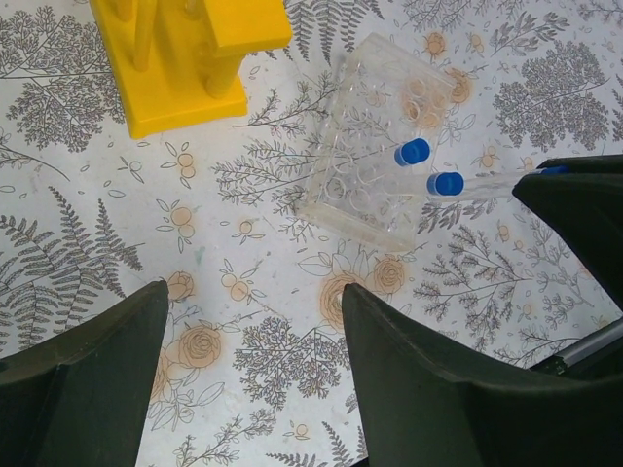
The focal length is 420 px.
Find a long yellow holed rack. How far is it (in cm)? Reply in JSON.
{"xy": [181, 43], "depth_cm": 26.2}
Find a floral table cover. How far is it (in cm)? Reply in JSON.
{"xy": [23, 213], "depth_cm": 23.8}
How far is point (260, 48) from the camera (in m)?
0.20
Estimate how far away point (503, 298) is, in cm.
34.3
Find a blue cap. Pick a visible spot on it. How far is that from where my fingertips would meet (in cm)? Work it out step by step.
Where the fingertips would meet: at (255, 290), depth ≈ 14.9 cm
Blue cap: at (413, 153), depth ≈ 22.3 cm
Forward = object depth - fingertip depth = 22.3 - 14.9 = 7.4 cm
Right of the fingertips ≈ 8.3 cm
Down from the fingertips ≈ -6.4 cm
Straight-line distance = sqrt(forward^2 + right^2 + down^2) = sqrt(7.4^2 + 8.3^2 + (-6.4)^2) = 12.8 cm
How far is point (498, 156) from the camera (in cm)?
35.6
